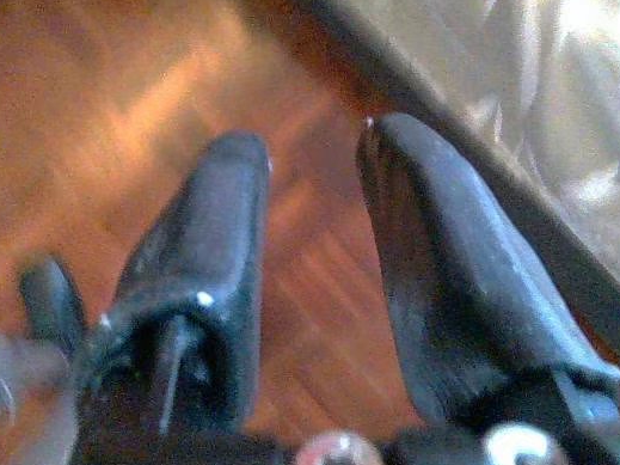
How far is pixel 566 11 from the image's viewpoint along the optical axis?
0.267 m

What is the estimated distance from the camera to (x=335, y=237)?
70.3cm

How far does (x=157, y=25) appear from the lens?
26.24 inches

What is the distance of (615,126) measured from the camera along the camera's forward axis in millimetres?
297

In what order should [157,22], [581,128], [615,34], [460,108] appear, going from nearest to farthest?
[615,34], [581,128], [460,108], [157,22]

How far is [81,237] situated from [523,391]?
0.702 m

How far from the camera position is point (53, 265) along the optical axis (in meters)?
0.668

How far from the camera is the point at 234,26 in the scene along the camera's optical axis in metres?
0.671

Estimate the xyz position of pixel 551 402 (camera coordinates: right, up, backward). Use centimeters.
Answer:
(3.5, -2.5, -6.9)

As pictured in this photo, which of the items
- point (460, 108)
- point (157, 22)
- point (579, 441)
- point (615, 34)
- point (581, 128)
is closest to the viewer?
point (579, 441)

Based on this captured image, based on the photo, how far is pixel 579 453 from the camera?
2.41 inches

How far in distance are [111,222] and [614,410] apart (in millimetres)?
691

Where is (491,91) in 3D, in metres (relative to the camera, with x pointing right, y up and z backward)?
(0.134, 0.104, -0.347)

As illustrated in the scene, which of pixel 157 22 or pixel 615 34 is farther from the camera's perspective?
pixel 157 22

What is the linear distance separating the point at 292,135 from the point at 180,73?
18.1cm

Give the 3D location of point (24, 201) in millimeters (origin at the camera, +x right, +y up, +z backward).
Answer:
(-407, 44, -673)

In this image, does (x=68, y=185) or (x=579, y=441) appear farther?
(x=68, y=185)

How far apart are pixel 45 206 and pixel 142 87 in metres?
0.217

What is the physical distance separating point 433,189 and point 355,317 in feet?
2.183

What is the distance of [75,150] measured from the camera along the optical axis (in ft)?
2.206

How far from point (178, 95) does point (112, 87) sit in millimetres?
93

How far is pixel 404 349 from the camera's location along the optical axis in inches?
3.18

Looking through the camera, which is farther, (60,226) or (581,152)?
(60,226)
